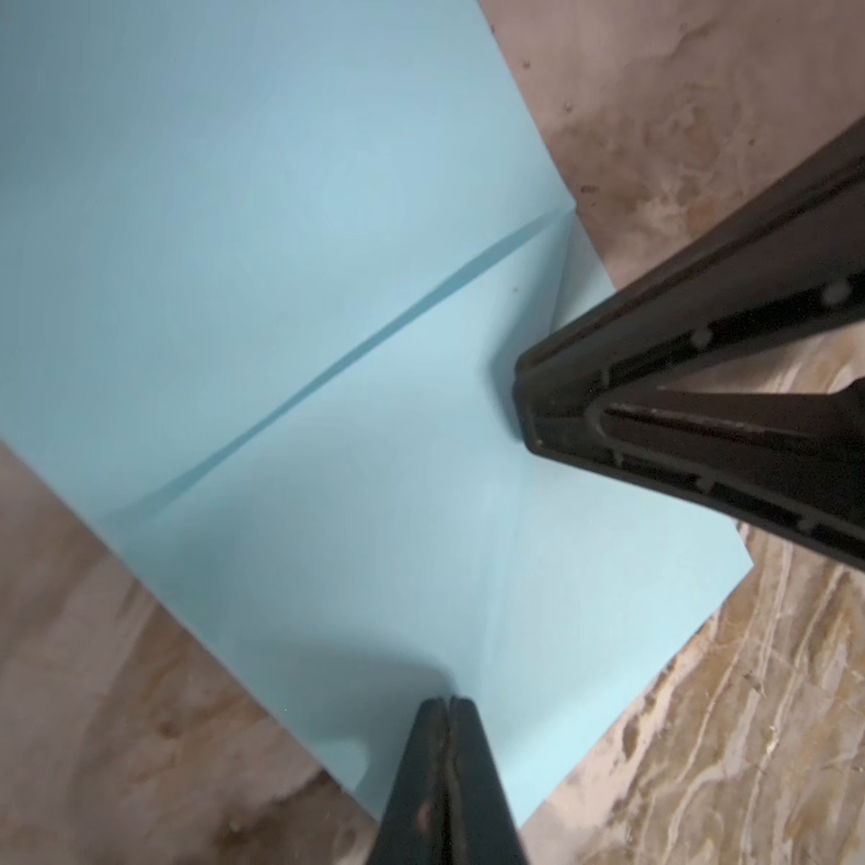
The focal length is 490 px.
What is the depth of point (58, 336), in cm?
7.0
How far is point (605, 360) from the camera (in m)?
0.075
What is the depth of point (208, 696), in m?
0.083
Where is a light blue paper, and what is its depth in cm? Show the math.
Location: (213, 232)
Edges: (62, 498), (502, 60)
Apparent span = sqrt((502 - 62)^2 + (498 - 60)^2) = 621 px
Real span: about 10.0 cm
Depth = focal length * real span / apparent span = 490 * 10.0 / 621 = 7.9 cm
